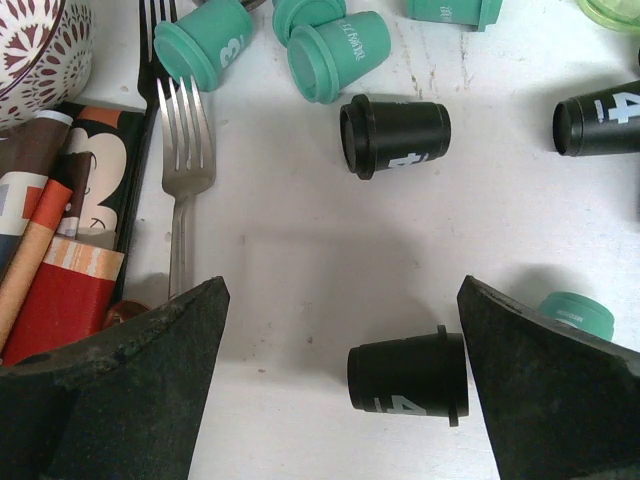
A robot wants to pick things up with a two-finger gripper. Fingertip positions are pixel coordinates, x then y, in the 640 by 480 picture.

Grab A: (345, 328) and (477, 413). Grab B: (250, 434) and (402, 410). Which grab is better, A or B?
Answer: A

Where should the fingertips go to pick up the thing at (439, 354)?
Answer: [[393, 310], [410, 441]]

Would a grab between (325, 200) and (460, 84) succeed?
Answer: Yes

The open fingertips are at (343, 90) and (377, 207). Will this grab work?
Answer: No

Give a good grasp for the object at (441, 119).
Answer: [[392, 97], [392, 199]]

